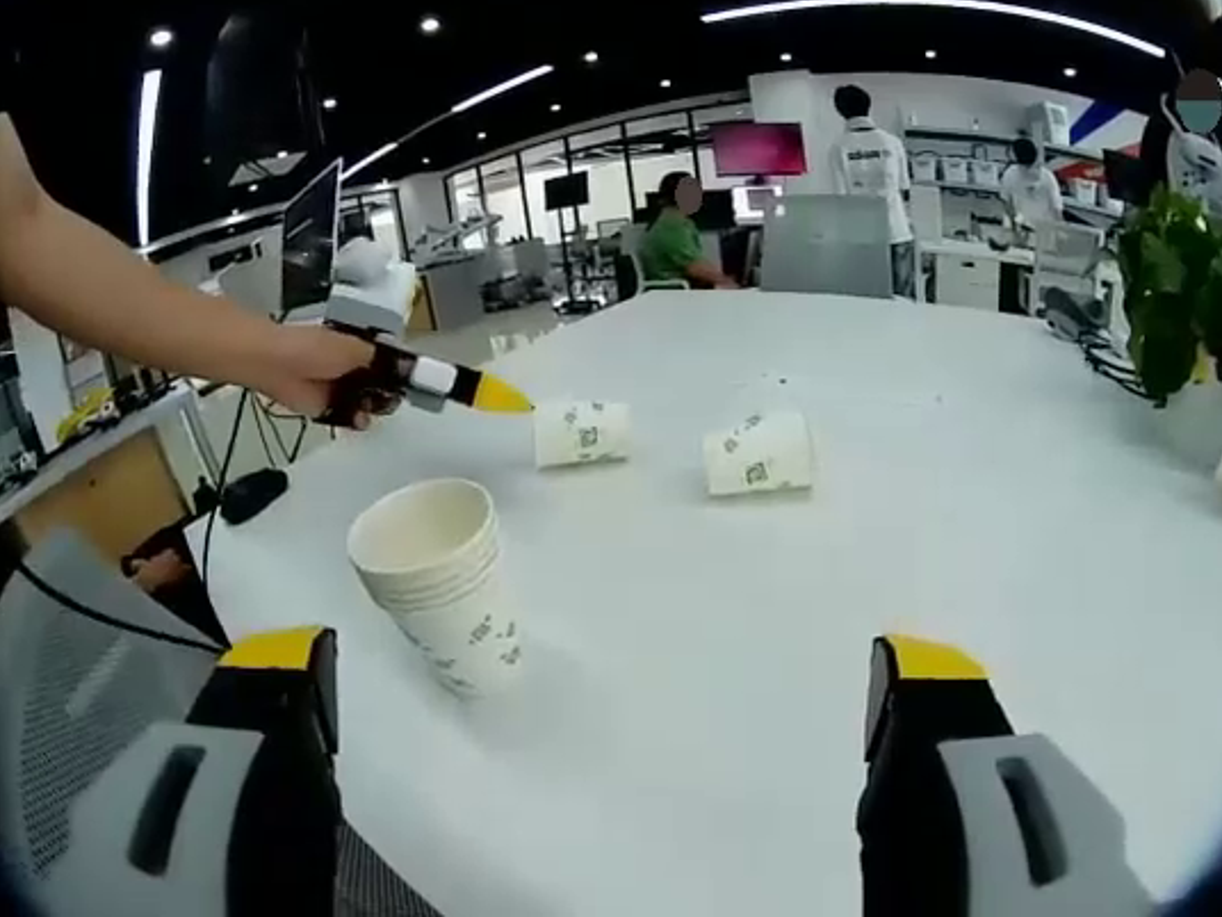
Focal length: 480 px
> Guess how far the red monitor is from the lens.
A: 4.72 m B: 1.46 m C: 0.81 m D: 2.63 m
D: 2.63 m
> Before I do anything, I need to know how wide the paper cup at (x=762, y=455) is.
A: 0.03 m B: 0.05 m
B: 0.05 m
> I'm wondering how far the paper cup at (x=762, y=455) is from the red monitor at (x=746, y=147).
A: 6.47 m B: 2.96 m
B: 2.96 m
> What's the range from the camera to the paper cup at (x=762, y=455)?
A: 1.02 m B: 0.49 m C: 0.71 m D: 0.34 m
D: 0.34 m
